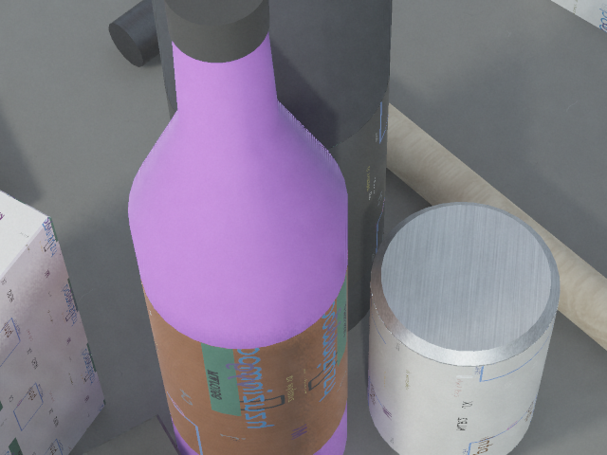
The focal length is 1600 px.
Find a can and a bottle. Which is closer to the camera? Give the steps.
Can: pixel (459, 330), depth ≈ 61.0 cm
Bottle: pixel (243, 249), depth ≈ 52.1 cm
Comparison: 52.1 < 61.0
Answer: bottle
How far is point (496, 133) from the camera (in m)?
0.792
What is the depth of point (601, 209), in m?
0.767
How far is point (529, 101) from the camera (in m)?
0.802
